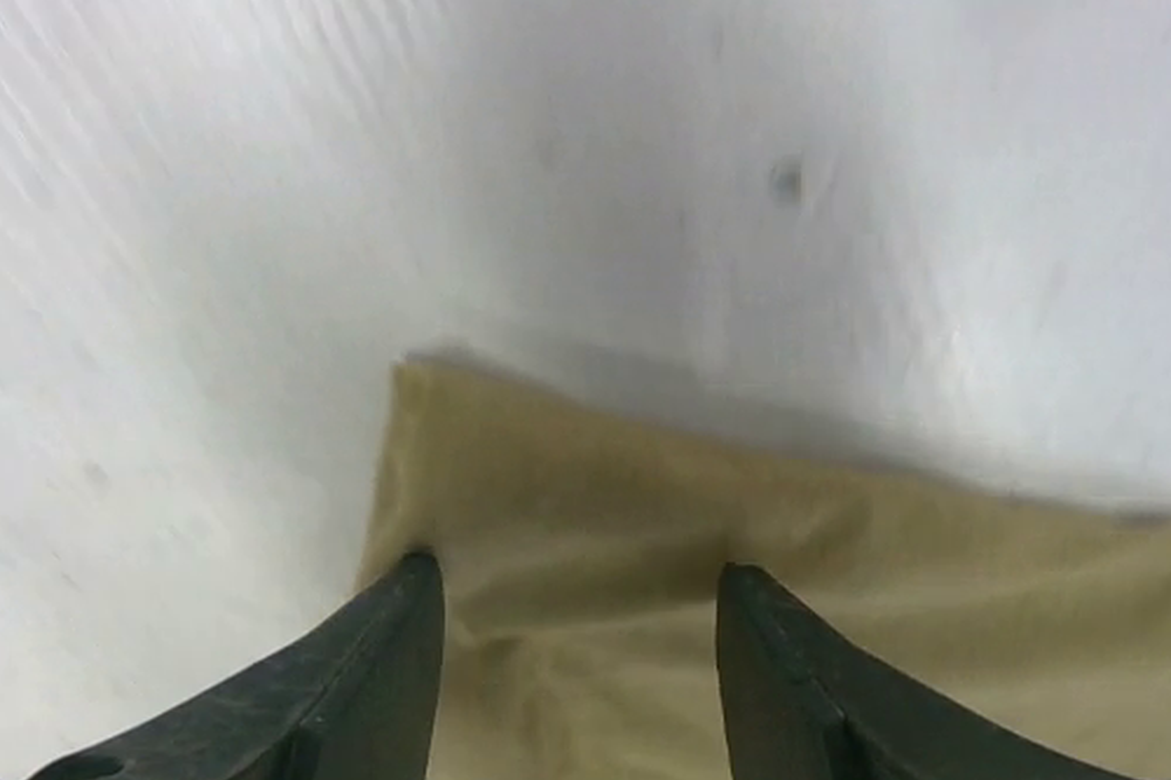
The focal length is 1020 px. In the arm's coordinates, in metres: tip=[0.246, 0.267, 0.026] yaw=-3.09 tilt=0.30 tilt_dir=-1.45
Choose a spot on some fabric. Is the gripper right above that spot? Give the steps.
Fabric: at (1146, 640)
Where the gripper would land: (578, 545)
Gap right in the picture ≈ 0.093 m
Gap up in the picture ≈ -0.018 m
Picture right, in the arm's axes = (cos(yaw), sin(yaw)) = (cos(-3.09), sin(-3.09)) = (-0.999, -0.052)
Picture up, in the arm's axes = (-sin(yaw), cos(yaw)) = (0.052, -0.999)
Move = gap right × picture right + gap up × picture up = 0.093 × (-0.999, -0.052) + (-0.018) × (0.052, -0.999) = (-0.094, 0.013) m
Goal = tip + move = (0.246, 0.267) + (-0.094, 0.013) = (0.152, 0.280) m
Length of the move = √((-0.094)² + 0.013²) = 0.095 m
Lined up (within 0.02 m)? 0.095 ≥ 0.02, so no
